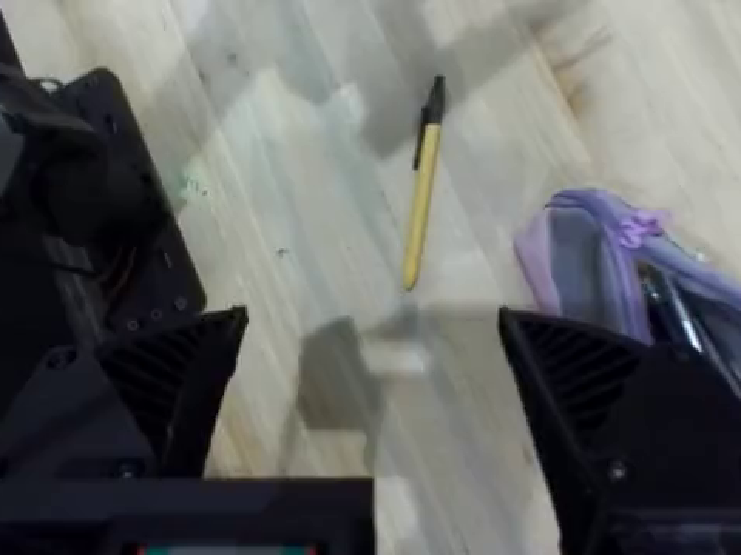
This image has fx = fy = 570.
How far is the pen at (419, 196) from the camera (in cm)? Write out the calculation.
Real size ≈ 14.9 cm
Edges: (406, 289), (438, 75)
Apparent size = √((438 − 406)² + (289 − 75)²) = 216 px
Distance = focal length × real size / apparent size = 570 × 14.9 / 216 = 39.3 cm
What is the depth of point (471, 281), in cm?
38.6
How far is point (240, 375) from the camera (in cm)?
41.0
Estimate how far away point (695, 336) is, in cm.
28.6
